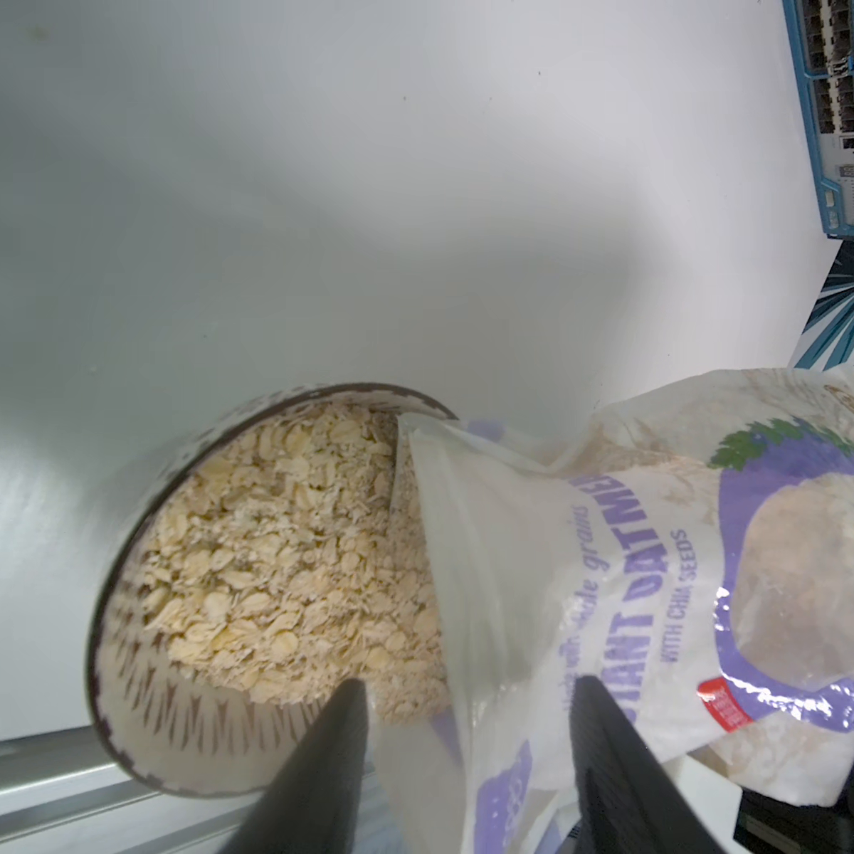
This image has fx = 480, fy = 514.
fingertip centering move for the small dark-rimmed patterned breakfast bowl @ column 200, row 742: 7 cm left / 5 cm down
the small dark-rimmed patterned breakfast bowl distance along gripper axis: 2 cm
